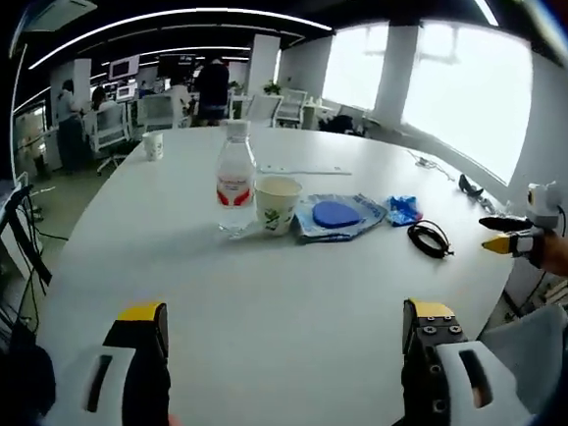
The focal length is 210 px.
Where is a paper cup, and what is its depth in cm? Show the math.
Pixel: (275, 220)
Endpoints: (278, 177), (278, 235)
Size in pixels = 235 - 177 = 58 px
True size ~ 9.6 cm
Distance from the camera = focal length * true size / size in pixels = 210 * 9.6 / 58 = 34.8 cm
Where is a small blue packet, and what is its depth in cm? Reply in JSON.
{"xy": [403, 212], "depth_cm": 45.5}
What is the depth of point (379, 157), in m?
0.893
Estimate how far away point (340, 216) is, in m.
0.398
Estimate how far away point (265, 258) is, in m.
0.302
